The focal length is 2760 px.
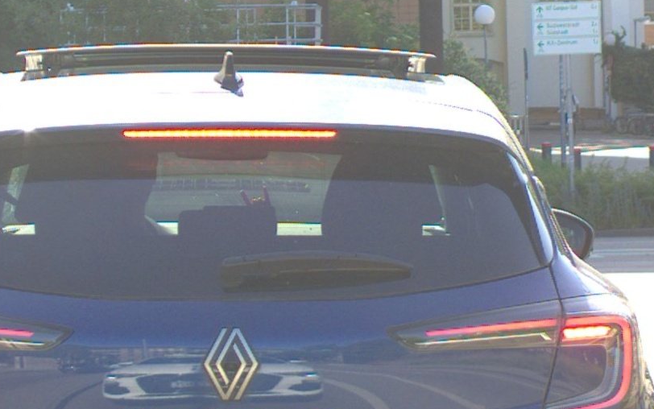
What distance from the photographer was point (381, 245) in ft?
16.2

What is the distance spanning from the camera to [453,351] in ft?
16.3

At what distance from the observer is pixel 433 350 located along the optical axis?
4930 millimetres

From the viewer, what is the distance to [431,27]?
2645 inches

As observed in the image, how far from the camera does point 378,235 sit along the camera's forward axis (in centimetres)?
492

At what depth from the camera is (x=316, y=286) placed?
4912mm

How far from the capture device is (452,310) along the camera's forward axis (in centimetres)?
498

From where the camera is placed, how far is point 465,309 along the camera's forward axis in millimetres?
5049
